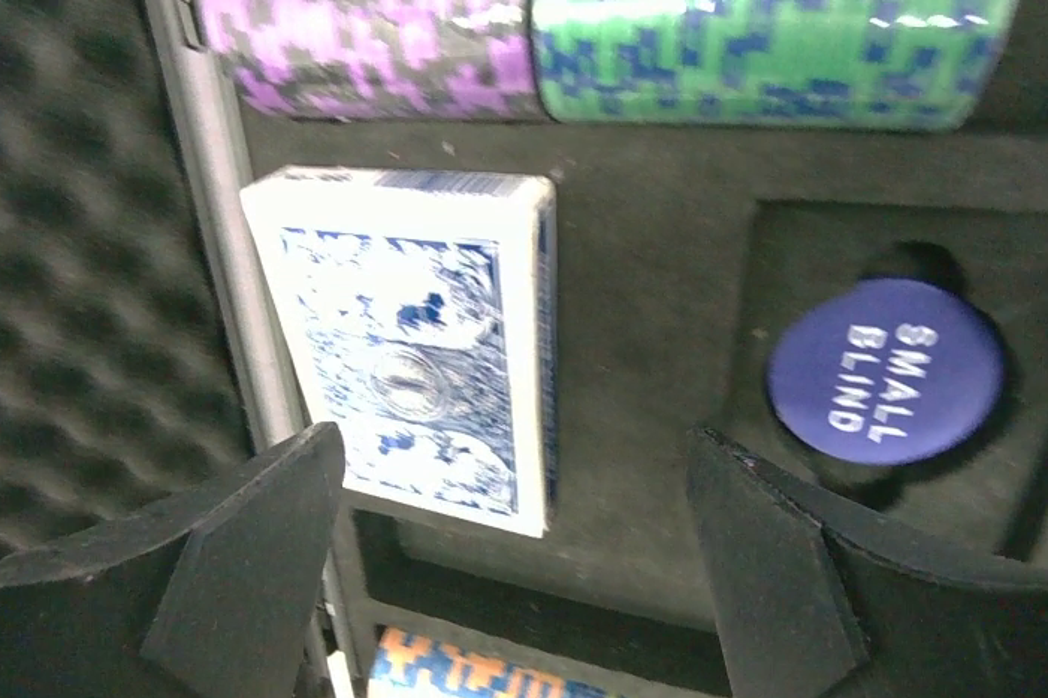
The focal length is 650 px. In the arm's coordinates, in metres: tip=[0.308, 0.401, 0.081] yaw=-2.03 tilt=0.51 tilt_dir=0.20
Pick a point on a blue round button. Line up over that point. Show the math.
Blue round button: at (885, 365)
Spot straight below the gripper: (521, 423)
Offset right in the picture ≈ 0.078 m
Offset up in the picture ≈ 0.015 m
Picture right, in the arm's axes = (cos(yaw), sin(yaw)) = (cos(-2.03), sin(-2.03)) = (-0.443, -0.896)
Picture up, in the arm's axes = (-sin(yaw), cos(yaw)) = (0.896, -0.443)
Move = offset right × picture right + offset up × picture up = 0.078 × (-0.443, -0.896) + 0.015 × (0.896, -0.443) = (-0.021, -0.077) m
Goal = tip + move = (0.308, 0.401) + (-0.021, -0.077) = (0.287, 0.324) m
Length of the move = √((-0.021)² + (-0.077)²) = 0.080 m
Lined up already (within 0.02 m)? 0.080 ≥ 0.02, so no
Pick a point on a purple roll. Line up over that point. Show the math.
Purple roll: at (347, 59)
Spot straight below the gripper: (521, 423)
Offset right in the picture ≈ -0.032 m
Offset up in the picture ≈ 0.079 m
Picture right, in the arm's axes = (cos(yaw), sin(yaw)) = (cos(-2.03), sin(-2.03)) = (-0.443, -0.896)
Picture up, in the arm's axes = (-sin(yaw), cos(yaw)) = (0.896, -0.443)
Move = offset right × picture right + offset up × picture up = -0.032 × (-0.443, -0.896) + 0.079 × (0.896, -0.443) = (0.085, -0.006) m
Goal = tip + move = (0.308, 0.401) + (0.085, -0.006) = (0.393, 0.395) m
Length of the move = √(0.085² + (-0.006)²) = 0.085 m
Lined up already (within 0.02 m)? 0.085 ≥ 0.02, so no
